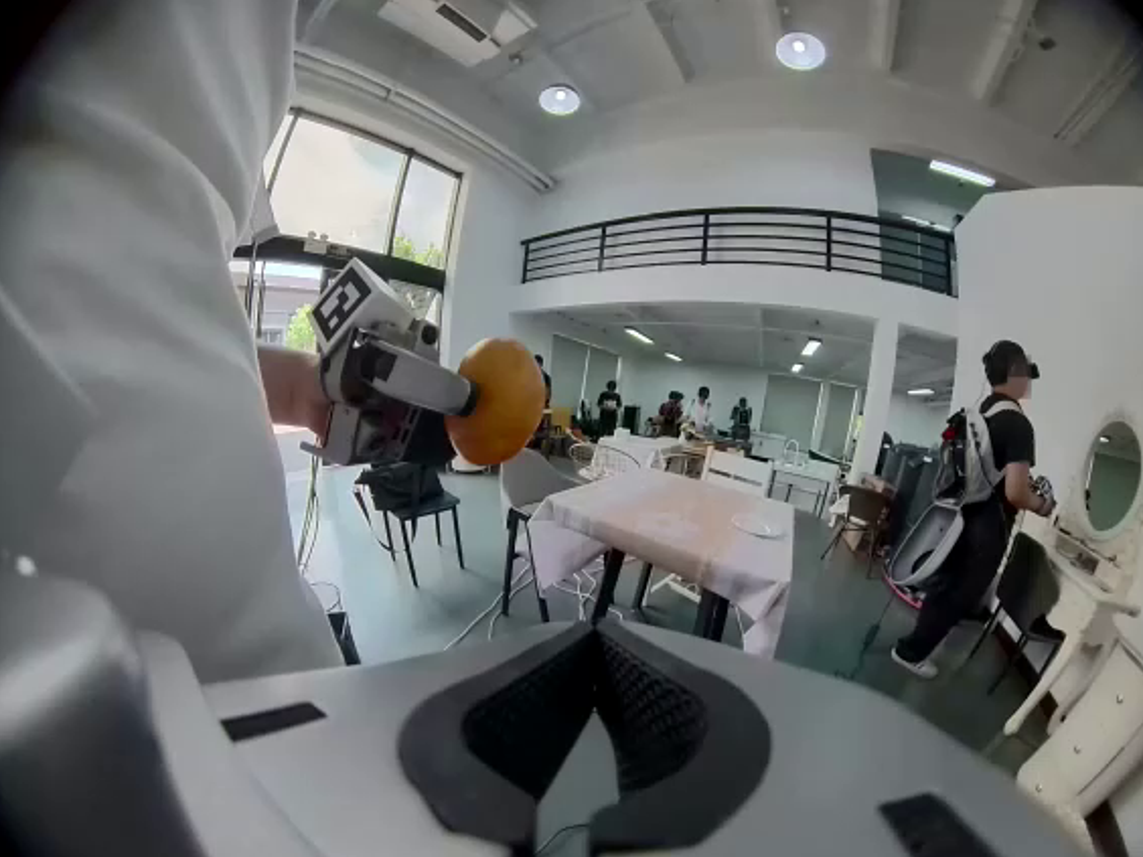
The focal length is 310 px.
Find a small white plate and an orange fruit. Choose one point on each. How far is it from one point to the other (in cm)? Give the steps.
Small white plate: at (742, 521), depth ≈ 90.0 cm
Orange fruit: at (499, 428), depth ≈ 19.8 cm
Difference across the image ≈ 52.8 cm
Depth difference = 90.0 − 19.8 = 70.2 cm
Straight-line distance = √(difference across the image² + depth difference²) = √(52.8² + 70.2²) = 87.8 cm
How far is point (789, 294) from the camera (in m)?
2.936
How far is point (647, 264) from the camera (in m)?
3.766
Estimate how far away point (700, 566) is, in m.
0.681
